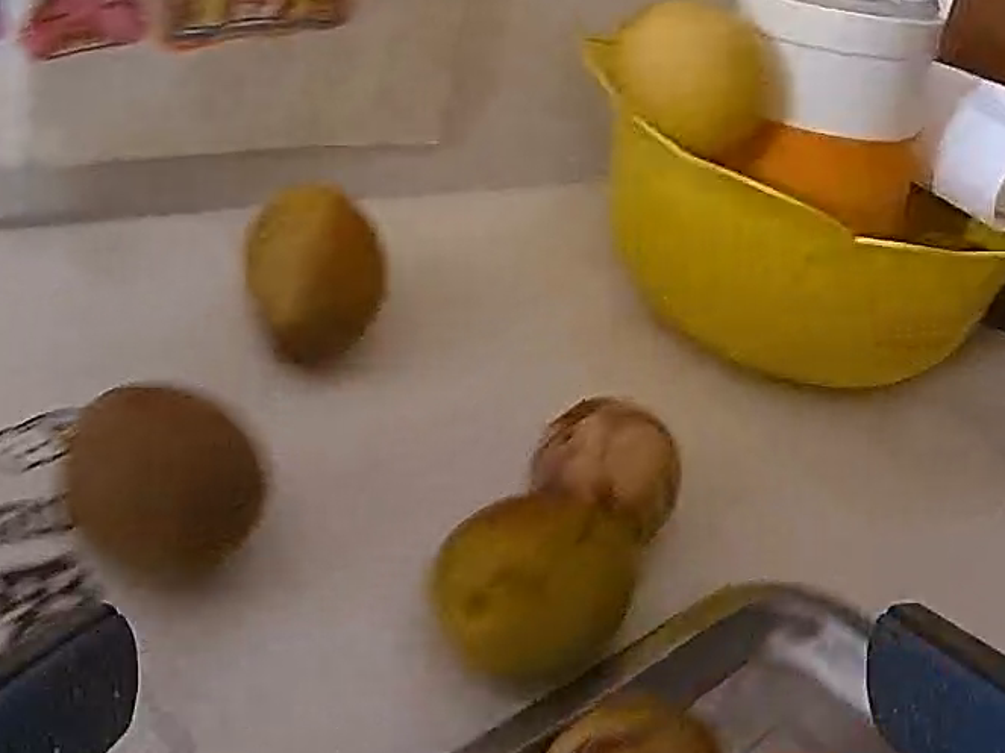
<question>If a laser dot intended for the paper roll fell on the yellow round fruit at pixel (695, 65), would the dot be off to the left or right of where it should be?
(a) right
(b) left</question>
<answer>(b) left</answer>
<question>Suppose each object is pasted where the other one was. Is the paper roll now to the right or left of the yellow round fruit at pixel (695, 65)?
(a) right
(b) left</question>
<answer>(b) left</answer>
